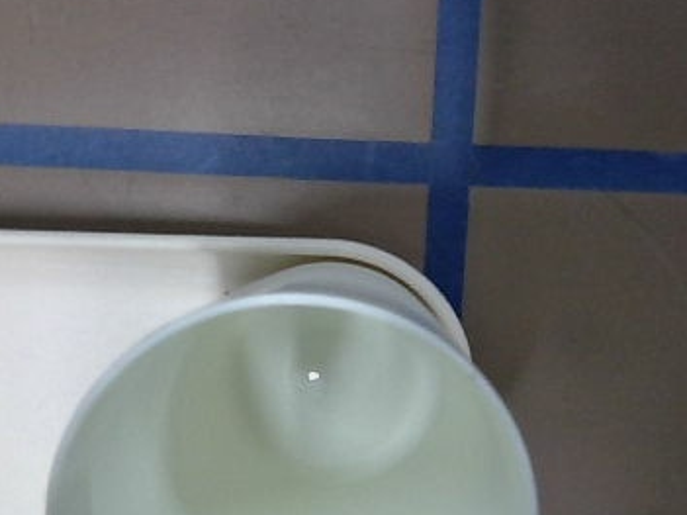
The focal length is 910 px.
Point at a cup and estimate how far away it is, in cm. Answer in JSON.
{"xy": [298, 439], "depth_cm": 22.5}
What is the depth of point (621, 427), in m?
0.228
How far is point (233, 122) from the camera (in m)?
0.214
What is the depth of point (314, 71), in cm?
21.2
